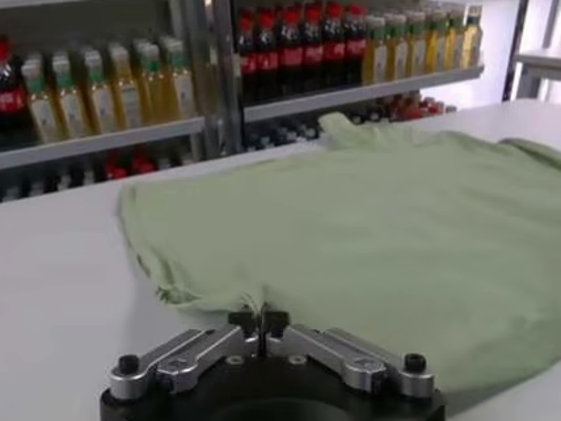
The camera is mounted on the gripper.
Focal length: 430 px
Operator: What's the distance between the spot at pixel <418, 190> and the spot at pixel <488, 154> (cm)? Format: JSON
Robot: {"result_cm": 16.7}
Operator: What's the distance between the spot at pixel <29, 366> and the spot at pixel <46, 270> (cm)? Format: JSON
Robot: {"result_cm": 13.6}
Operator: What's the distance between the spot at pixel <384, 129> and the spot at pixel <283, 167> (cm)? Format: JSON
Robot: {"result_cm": 23.0}
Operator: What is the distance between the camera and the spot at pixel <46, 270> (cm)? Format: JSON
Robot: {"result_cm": 42.9}
